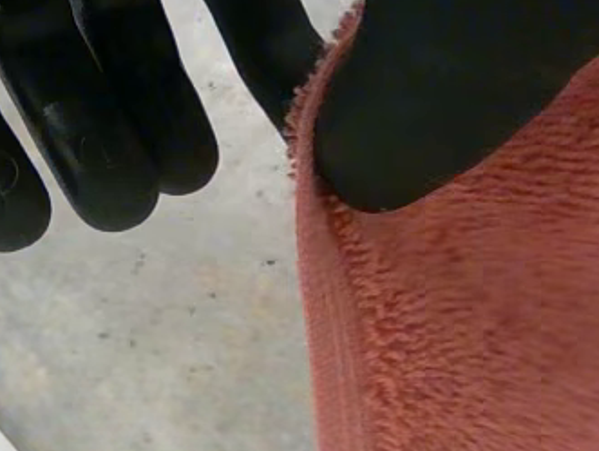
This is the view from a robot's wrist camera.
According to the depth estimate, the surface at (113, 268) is 69.1 cm from the camera.
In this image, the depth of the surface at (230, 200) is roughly 66.6 cm.
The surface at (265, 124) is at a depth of 67.6 cm.
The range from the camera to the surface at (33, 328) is 70.5 cm.
